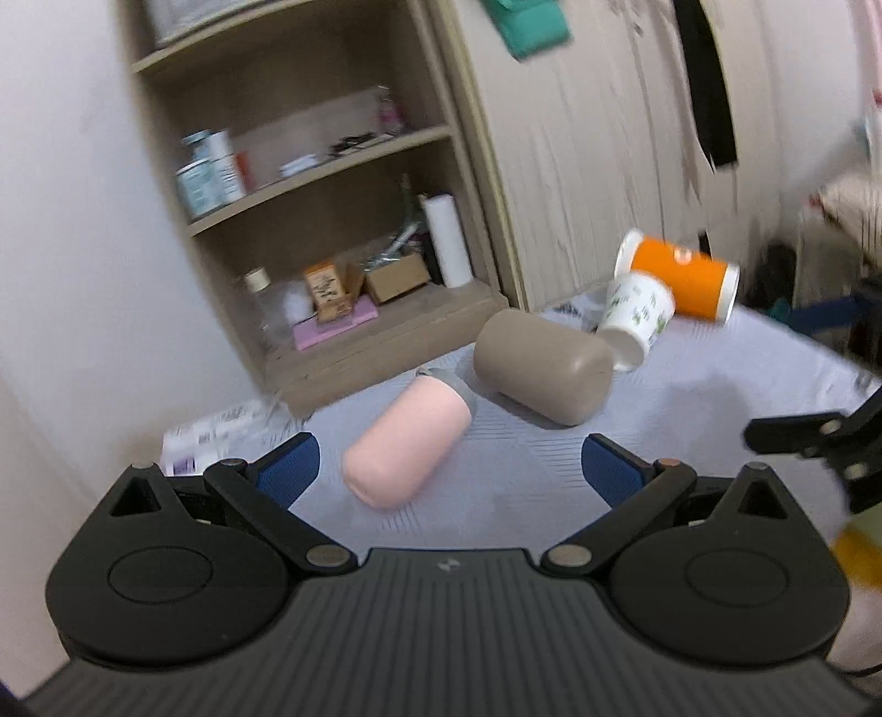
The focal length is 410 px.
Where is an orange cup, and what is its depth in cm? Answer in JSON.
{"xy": [681, 276], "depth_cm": 38.0}
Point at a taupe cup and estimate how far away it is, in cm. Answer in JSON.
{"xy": [543, 373], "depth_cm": 30.4}
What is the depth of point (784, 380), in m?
0.28
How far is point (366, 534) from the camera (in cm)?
28.3
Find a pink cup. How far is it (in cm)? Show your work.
Position in the image: (408, 444)
Endpoints: (382, 413), (439, 465)
Span in the image = sqrt((439 - 382)**2 + (465 - 413)**2) = 77 px
Actual span ~ 6.0 cm
Depth = focal length * actual span / span in the image = 410 * 6.0 / 77 = 31.9 cm
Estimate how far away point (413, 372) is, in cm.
45.0
